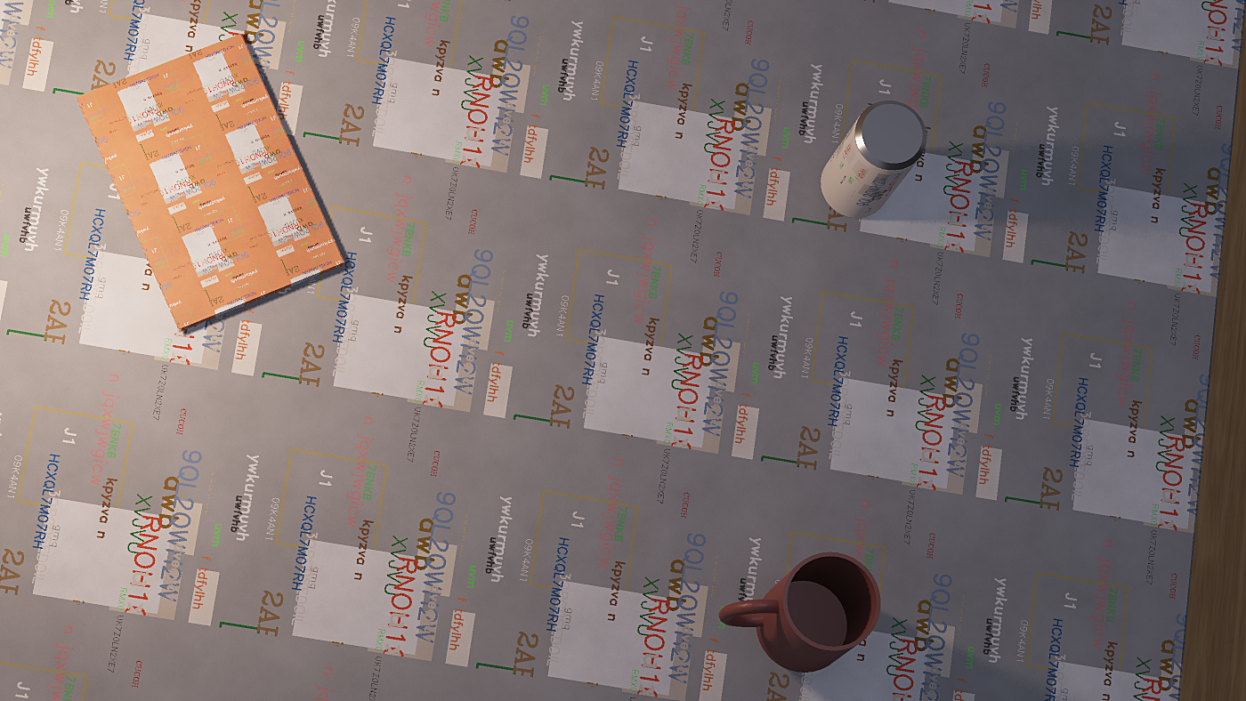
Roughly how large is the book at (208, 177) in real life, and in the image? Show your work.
True size ~ 19.2 cm
Endpoints: (159, 65), (262, 298)
Size in pixels = sqrt((262 - 159)**2 + (298 - 65)**2) = 255 px
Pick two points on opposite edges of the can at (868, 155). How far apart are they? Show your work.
True size ~ 5.2 cm
Endpoints: (845, 138), (902, 181)
Size in pixels = sqrt((902 - 845)**2 + (181 - 138)**2) = 71 px
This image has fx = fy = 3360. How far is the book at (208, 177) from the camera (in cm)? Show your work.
Distance from the camera = focal length * true size / size in pixels = 3360 * 19.2 / 255 = 253.0 cm
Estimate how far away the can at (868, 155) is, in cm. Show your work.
Distance from the camera = focal length * true size / size in pixels = 3360 * 5.2 / 71 = 246.1 cm
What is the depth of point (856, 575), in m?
2.40
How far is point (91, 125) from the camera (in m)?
2.47
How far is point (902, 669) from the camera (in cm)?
247.1
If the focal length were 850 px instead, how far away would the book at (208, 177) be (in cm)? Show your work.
Distance from the camera = focal length * true size / size in pixels = 850 * 19.2 / 255 = 64.0 cm
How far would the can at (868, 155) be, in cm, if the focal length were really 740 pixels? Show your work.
Distance from the camera = focal length * true size / size in pixels = 740 * 5.2 / 71 = 54.2 cm
